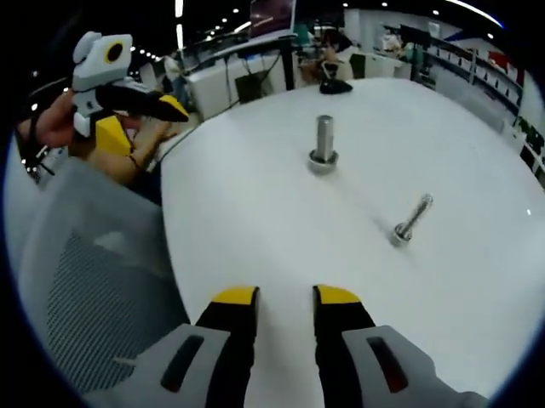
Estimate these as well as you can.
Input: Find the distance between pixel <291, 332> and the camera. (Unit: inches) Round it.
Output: 4 inches, roughly.
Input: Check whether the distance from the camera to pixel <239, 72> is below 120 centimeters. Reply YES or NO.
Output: NO
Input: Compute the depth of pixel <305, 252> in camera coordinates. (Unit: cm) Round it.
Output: Roughly 15 centimeters.
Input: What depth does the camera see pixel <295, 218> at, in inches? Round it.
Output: I'd estimate 7 inches.
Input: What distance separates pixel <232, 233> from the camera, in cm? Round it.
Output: It's roughly 18 centimeters from the lens.
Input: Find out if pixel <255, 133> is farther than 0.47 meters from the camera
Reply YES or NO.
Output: NO
